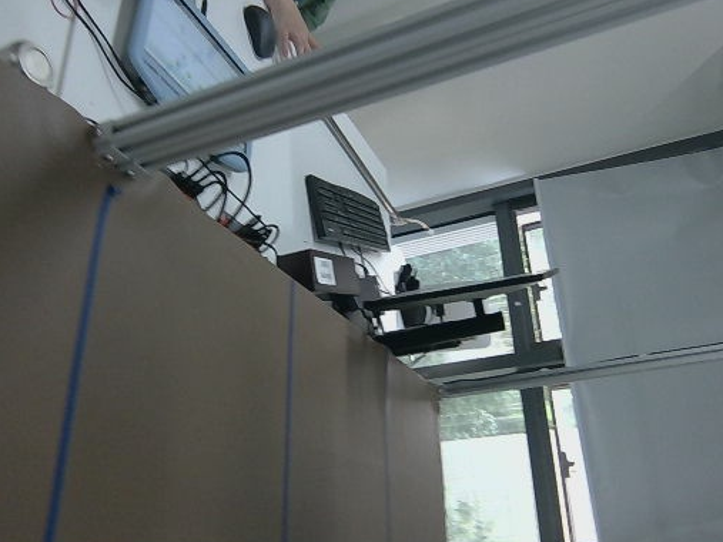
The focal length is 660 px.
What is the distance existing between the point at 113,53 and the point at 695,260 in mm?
2935

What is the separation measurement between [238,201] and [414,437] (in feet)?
2.033

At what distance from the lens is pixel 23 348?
1.604ft

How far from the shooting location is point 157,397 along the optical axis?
2.053ft

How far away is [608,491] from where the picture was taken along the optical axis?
2823 millimetres

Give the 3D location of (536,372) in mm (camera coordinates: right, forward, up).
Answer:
(443, 1696, -258)

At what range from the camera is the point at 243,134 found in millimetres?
575

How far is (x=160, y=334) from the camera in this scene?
648mm

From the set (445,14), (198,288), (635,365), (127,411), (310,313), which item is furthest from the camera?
(635,365)

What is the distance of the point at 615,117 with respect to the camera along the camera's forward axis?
9.830 feet

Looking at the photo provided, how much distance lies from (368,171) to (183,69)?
2.853ft

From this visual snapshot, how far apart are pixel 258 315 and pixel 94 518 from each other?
0.348 m

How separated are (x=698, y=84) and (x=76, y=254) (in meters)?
2.890

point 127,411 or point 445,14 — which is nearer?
point 445,14

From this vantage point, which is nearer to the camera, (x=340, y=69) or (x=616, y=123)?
(x=340, y=69)

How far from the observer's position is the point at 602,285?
316.1 centimetres

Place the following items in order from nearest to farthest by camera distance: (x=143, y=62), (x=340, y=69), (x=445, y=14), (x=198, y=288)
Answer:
(x=445, y=14) < (x=340, y=69) < (x=198, y=288) < (x=143, y=62)

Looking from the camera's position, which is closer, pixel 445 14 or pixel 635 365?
pixel 445 14

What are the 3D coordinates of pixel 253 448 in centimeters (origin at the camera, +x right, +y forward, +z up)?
(-13.0, 79.2, -21.3)

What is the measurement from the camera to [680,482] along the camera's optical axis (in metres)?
2.753

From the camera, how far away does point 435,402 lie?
1.531m

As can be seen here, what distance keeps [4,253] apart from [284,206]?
0.746 meters

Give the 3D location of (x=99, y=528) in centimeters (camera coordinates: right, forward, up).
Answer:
(-21.3, 53.2, -20.9)
